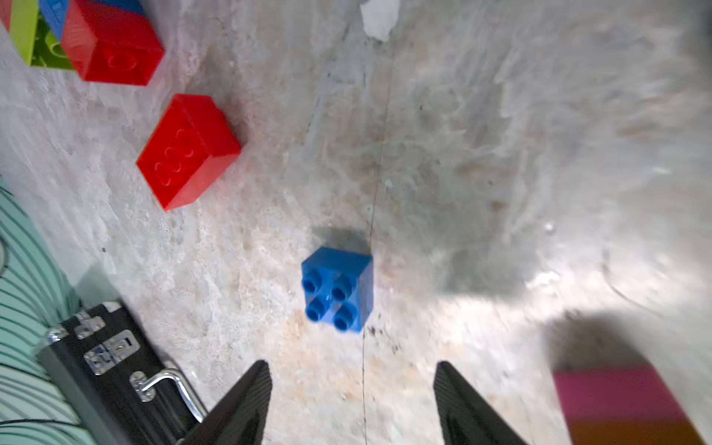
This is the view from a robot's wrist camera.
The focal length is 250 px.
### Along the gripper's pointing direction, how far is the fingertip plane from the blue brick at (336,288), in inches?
roughly 1.2 inches

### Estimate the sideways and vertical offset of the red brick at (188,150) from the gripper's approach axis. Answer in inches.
left: 3.3 inches, up: 2.5 inches

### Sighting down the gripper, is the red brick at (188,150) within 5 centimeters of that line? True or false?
false

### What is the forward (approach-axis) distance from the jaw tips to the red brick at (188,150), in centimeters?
roughly 7.0 centimeters

